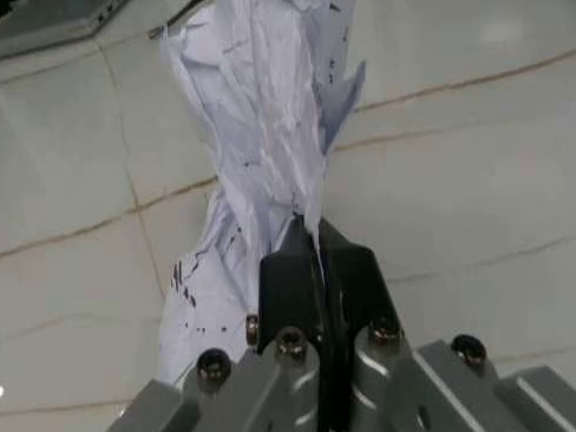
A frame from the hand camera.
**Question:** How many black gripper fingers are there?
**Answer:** Two fingers

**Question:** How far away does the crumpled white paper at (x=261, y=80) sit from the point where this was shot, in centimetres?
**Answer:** It's roughly 14.1 cm from the lens.

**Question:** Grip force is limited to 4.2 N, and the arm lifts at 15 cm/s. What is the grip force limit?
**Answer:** 4.2 N

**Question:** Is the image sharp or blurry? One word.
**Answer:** Blurry

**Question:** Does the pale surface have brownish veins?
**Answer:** Yes, it does.

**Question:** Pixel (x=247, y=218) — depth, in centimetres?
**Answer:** Estimated at 14.5 cm.

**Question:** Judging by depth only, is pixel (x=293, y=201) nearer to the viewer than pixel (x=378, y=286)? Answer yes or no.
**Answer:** no

